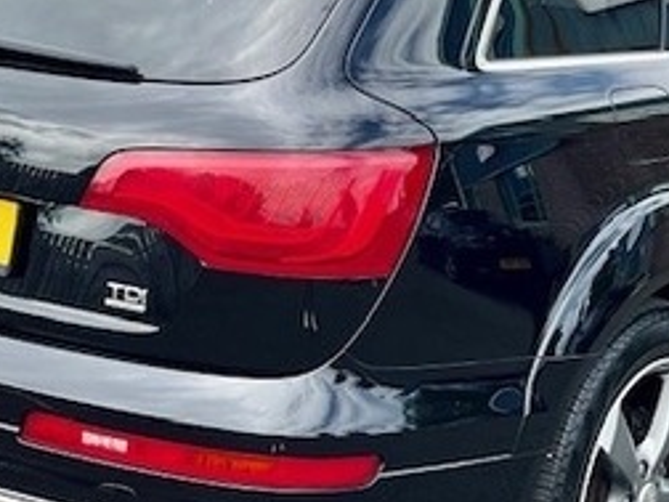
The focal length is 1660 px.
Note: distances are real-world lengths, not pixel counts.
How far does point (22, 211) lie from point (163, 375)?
39cm

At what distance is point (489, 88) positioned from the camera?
2.99m

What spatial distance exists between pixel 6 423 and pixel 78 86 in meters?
0.60

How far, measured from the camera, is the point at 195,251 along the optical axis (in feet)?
9.02

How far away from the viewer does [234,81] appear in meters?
2.82

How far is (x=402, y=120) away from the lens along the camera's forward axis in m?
2.82

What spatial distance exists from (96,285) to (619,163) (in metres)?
1.05

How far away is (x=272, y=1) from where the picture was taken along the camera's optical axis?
292 cm

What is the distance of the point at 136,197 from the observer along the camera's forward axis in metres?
2.77

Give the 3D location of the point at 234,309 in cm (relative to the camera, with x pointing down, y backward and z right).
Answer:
(10, -275, -16)

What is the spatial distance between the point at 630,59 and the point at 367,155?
84cm

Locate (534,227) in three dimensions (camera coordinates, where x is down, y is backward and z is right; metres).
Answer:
(-0.04, -2.99, 0.36)

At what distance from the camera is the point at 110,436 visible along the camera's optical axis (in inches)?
110

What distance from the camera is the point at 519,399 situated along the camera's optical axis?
2.98 m

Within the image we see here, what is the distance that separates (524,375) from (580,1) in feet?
2.69

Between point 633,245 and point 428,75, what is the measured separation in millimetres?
566

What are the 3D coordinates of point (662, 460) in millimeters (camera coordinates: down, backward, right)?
(436, -3426, 681)

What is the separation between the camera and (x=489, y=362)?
293 cm
